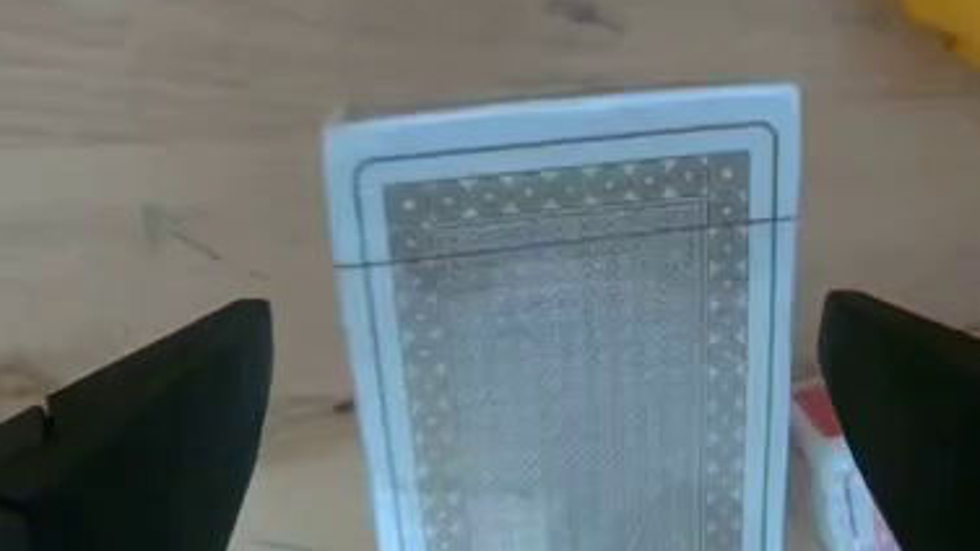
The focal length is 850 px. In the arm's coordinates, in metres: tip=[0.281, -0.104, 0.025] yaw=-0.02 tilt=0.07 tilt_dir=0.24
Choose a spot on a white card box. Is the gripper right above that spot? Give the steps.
White card box: pixel (567, 346)
Spot straight below the gripper: (526, 270)
Offset right in the picture ~ 0.007 m
Offset up in the picture ~ -0.013 m
Picture right, in the arm's axes = (cos(yaw), sin(yaw)) = (cos(-0.02), sin(-0.02)) = (1.000, -0.020)
Picture up, in the arm's axes = (-sin(yaw), cos(yaw)) = (0.020, 1.000)
Move = offset right * picture right + offset up * picture up = 0.007 * (1.000, -0.020) + (-0.013) * (0.020, 1.000) = (0.007, -0.013) m
Target = tip + move = (0.281, -0.104) + (0.007, -0.013) = (0.288, -0.117) m
Distance to move = sqrt(0.007**2 + (-0.013)**2) = 0.015 m
Lined up (within 0.02 m)? 0.015 < 0.02, so yes
